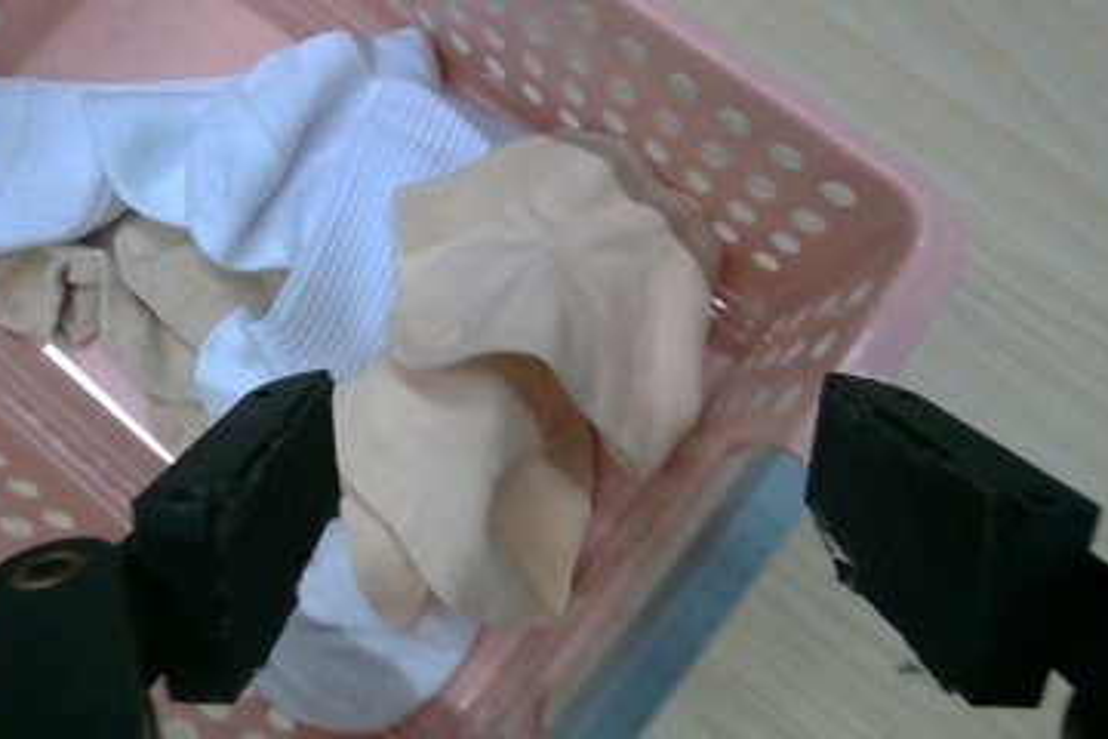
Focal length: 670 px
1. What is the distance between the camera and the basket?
Depth: 0.204m.
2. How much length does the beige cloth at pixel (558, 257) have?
Maybe 0.134m.
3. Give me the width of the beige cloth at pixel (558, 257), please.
I'd say 0.090m.
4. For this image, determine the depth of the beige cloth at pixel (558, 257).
0.181m from the camera.
